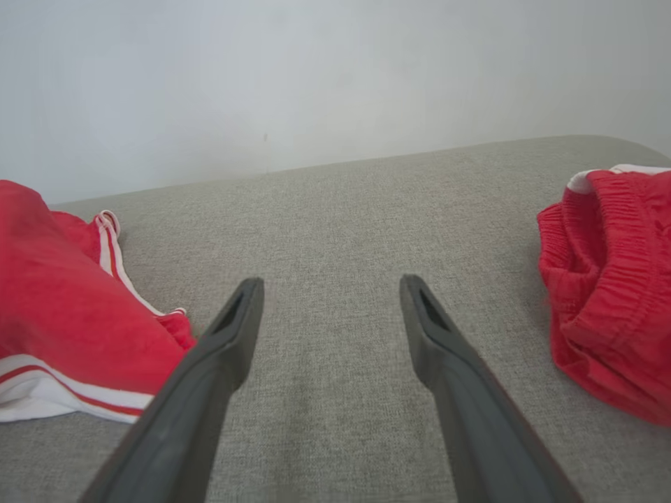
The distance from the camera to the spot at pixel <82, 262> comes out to 0.173 meters.
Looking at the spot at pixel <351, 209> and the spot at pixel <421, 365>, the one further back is the spot at pixel <351, 209>.
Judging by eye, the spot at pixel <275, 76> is 0.484 meters from the camera.
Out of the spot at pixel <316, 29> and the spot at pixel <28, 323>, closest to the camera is the spot at pixel <28, 323>.
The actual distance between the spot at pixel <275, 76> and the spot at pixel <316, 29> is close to 0.084 meters.
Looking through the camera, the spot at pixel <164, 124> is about 0.523 meters away.
